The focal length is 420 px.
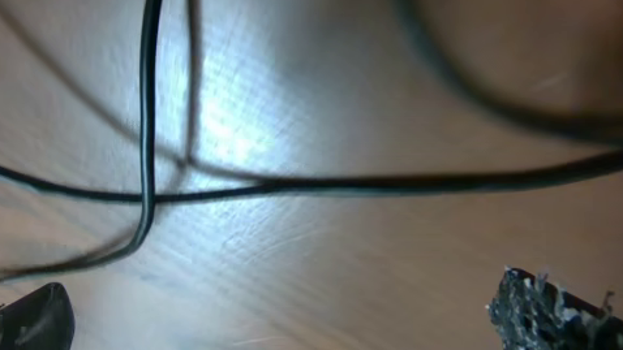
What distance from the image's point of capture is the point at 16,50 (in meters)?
0.148

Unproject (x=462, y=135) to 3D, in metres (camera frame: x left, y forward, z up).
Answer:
(-0.048, 0.141, 0.013)

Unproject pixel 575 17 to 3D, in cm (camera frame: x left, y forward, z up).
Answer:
(-7.0, 11.8, 4.2)

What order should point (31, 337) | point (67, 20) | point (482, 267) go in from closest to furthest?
1. point (31, 337)
2. point (67, 20)
3. point (482, 267)

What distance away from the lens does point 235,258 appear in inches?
7.33

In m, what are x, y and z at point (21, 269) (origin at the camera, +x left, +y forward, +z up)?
(0.160, 0.219, -0.053)

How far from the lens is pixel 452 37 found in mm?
125

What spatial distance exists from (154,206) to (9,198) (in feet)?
0.260

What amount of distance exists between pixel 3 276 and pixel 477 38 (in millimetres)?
264

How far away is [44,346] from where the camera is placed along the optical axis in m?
0.086

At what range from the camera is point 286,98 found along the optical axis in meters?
0.142

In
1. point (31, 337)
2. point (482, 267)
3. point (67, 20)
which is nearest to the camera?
point (31, 337)

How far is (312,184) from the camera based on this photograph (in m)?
0.159

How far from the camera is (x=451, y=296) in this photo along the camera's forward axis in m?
0.178

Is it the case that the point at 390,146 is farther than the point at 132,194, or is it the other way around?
the point at 132,194

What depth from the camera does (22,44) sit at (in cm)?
14.6

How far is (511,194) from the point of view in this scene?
14.9cm

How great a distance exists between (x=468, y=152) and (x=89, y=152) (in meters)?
0.146

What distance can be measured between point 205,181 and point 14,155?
9.1 cm

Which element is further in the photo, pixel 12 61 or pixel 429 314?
pixel 429 314

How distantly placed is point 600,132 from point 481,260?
6.0 cm

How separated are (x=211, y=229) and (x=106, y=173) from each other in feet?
0.167
